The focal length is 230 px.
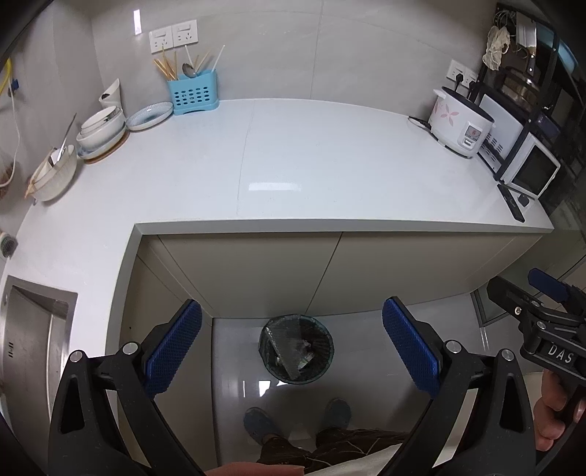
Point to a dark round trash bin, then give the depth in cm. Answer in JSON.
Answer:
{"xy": [296, 350], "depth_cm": 91.1}

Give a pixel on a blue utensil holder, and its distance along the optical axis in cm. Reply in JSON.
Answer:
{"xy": [192, 93], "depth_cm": 55.2}

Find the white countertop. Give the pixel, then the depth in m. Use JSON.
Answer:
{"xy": [311, 165], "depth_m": 0.465}

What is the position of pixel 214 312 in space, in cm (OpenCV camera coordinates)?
(-32.9, 30.9, 89.6)

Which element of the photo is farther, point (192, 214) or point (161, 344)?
point (192, 214)

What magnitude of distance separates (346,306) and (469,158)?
807 millimetres

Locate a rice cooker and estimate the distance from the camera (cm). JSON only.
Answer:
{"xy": [460, 126], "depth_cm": 51.6}

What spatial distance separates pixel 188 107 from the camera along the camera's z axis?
0.587m

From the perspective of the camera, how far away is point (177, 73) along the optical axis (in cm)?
48.1

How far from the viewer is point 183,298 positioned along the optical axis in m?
0.651

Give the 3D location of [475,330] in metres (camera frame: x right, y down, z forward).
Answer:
(1.257, 0.608, 1.060)

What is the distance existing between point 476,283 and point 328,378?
0.997 meters

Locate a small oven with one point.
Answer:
[527, 168]

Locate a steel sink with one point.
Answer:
[26, 341]

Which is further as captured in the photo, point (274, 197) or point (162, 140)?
point (162, 140)

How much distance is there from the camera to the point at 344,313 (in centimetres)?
102.9

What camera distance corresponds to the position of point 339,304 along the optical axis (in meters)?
0.880

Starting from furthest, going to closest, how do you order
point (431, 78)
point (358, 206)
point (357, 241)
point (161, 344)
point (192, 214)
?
point (431, 78) → point (357, 241) → point (358, 206) → point (192, 214) → point (161, 344)

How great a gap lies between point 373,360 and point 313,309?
0.467m

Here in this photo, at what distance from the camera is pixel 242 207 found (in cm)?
38.6

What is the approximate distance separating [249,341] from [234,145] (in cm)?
89.4

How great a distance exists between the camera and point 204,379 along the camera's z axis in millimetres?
748

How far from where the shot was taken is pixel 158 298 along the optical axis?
0.481 m
